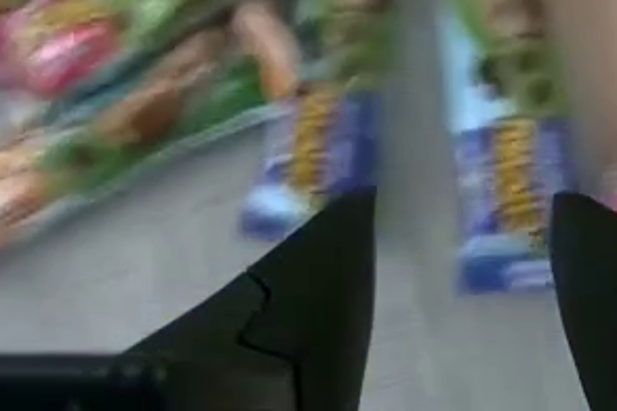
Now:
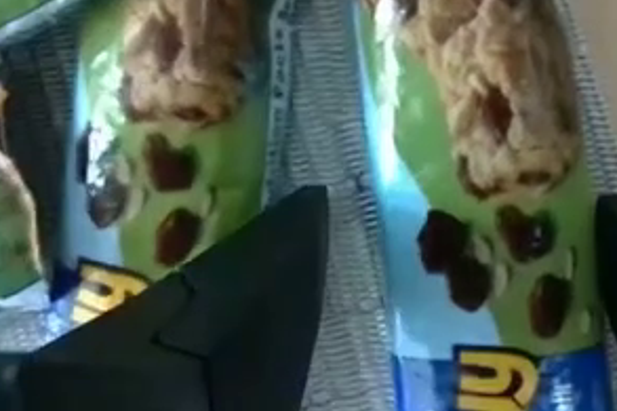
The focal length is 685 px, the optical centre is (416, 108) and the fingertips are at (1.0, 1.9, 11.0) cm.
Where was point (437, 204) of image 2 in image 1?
[480, 51]
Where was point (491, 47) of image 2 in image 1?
out of view
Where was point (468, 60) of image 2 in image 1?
out of view
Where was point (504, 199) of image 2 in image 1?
[513, 46]
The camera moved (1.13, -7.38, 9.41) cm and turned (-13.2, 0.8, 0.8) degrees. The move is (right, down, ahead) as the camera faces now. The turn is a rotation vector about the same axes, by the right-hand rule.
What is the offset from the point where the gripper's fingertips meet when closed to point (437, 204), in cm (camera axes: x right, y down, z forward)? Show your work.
Same point in image 1: (480, 51)
Lens distortion: small
Corrected for the turn = (480, 51) rotated by (13.2, -0.8, -0.8) degrees = (471, -115)
Parallax in y = -115 − 204 = -319 px
Pixels from centre = -115 − 108 = -223 px
Depth = (focal length × move down − pixels from centre × move ahead) / parallax = (685 × (-7.38) − (-223) × 9.41) / (-319) = (-5055.3 − (-2098.43)) / (-319) = -2956.87 / (-319) = 9.3 cm
Right of the camera = (x − centre x) × depth / focal length = (437 − 416) × 9.3 / 685 = 0.3 cm
Down from the camera = (y − centre y) × depth / focal length = (204 − 108) × 9.3 / 685 = 1.3 cm
From the fingertips = (right, down, depth) − fingertips = (0.3, 1.3, 9.3) − (1.0, 1.9, 11.0) = (-0.7, -0.6, -1.7) cm
Is that point where the fingertips would close? maybe
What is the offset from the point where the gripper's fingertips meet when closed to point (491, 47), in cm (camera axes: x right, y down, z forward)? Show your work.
Same point in image 1: out of view, so can't triangulate
Estimated depth ≈ 9.2 cm
Right of the camera = (x − centre x) × depth / focal length = (491 − 416) × 9.2 / 685 = 1.0 cm
Down from the camera = (y − centre y) × depth / focal length = (47 − 108) × 9.2 / 685 = -0.8 cm
From the fingertips = (right, down, depth) − fingertips = (1.0, -0.8, 9.2) − (1.0, 1.9, 11.0) = (0.0, -2.7, -1.8) cm
Is that point where the fingertips would close? no
